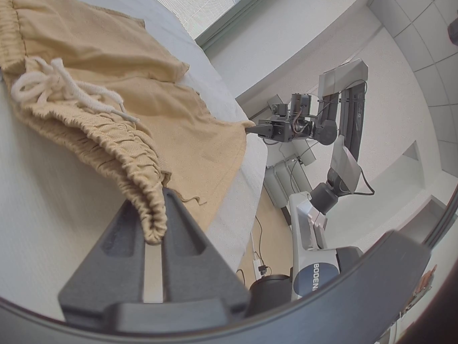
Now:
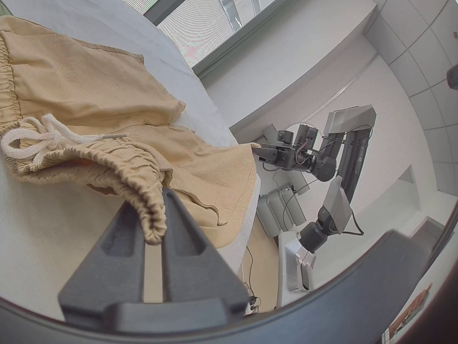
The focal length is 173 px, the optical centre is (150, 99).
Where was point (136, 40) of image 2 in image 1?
[135, 8]
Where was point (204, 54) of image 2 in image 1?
[204, 27]
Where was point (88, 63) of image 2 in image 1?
[90, 19]
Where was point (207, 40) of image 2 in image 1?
[207, 12]
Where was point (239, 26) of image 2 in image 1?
out of view
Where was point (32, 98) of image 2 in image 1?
[37, 37]
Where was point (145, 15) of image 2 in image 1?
out of view
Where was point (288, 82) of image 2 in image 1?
[292, 52]
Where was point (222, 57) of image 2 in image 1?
[224, 29]
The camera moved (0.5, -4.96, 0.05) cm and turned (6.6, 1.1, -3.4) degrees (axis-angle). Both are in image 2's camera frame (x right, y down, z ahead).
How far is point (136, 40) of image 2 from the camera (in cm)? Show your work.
Same point in image 1: (135, 8)
Lens distortion: too large to triangulate
Estimated depth: about 68.0 cm
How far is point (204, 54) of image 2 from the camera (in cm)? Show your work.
Same point in image 1: (204, 27)
Lens distortion: too large to triangulate
Estimated depth: about 204.6 cm
